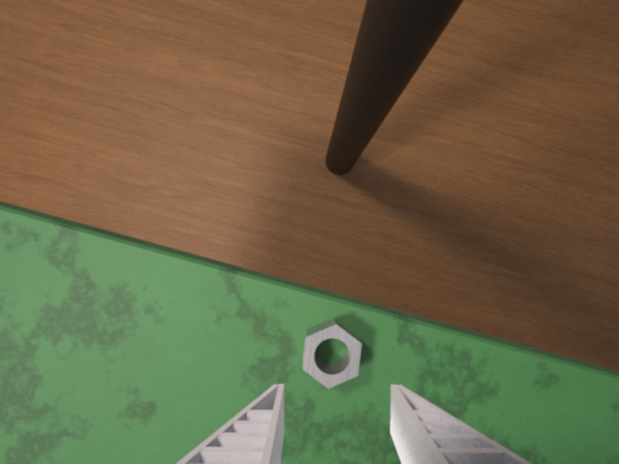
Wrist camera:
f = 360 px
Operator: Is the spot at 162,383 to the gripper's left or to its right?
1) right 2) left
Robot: 2
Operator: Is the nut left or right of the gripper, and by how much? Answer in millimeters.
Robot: 7 mm right
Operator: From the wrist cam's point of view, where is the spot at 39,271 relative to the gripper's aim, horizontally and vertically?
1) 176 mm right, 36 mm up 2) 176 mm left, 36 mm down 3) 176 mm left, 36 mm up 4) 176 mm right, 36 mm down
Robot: 3
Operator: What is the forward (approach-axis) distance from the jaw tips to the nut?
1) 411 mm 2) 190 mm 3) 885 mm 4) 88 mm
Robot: 4
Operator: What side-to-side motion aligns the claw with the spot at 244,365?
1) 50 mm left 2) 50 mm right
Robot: 1
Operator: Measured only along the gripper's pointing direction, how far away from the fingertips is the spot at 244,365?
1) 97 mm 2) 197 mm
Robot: 1
